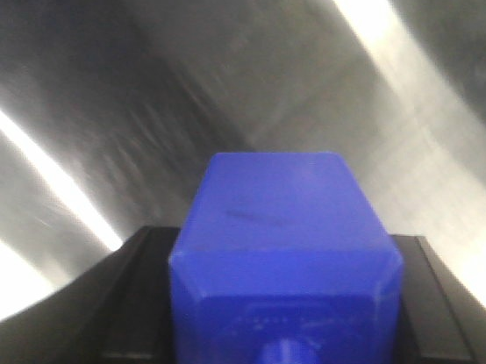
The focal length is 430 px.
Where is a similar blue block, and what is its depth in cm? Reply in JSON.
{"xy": [285, 262], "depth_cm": 7.9}
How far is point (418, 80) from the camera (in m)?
0.26
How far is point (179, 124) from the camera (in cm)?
24.2
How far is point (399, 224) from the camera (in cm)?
24.7
